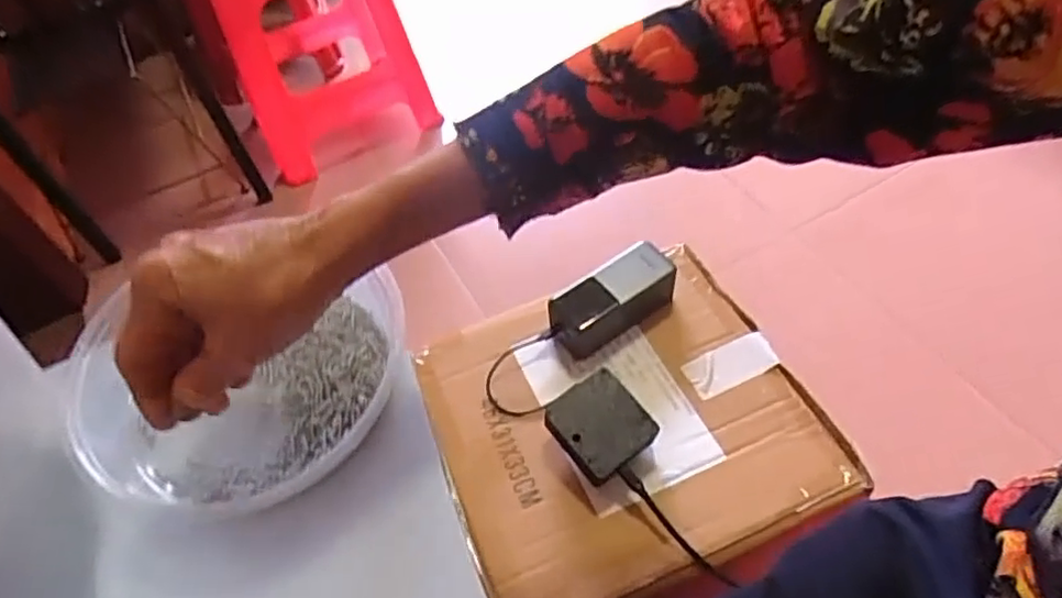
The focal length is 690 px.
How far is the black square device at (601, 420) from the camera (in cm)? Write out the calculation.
Edge pixels: (569, 388), (629, 463)
Actual size ≈ 8.3 cm
Size in pixels = √((629 − 569)² + (463 − 388)²) = 96 px
Distance from the camera = focal length × actual size ÷ size in pixels = 690 × 8.3 ÷ 96 = 59.7 cm
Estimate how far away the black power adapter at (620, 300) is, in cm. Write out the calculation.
Edge pixels: (554, 336), (672, 260)
Actual size ≈ 14.2 cm
Size in pixels = √((672 − 554)² + (336 − 260)²) = 140 px
Distance from the camera = focal length × actual size ÷ size in pixels = 690 × 14.2 ÷ 140 = 70.0 cm
